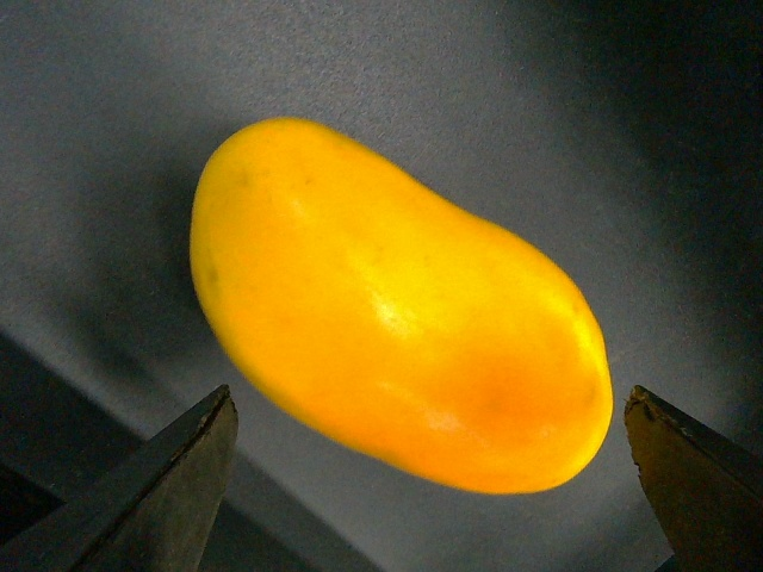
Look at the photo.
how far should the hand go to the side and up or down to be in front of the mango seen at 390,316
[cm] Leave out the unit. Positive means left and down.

0.6, -2.5

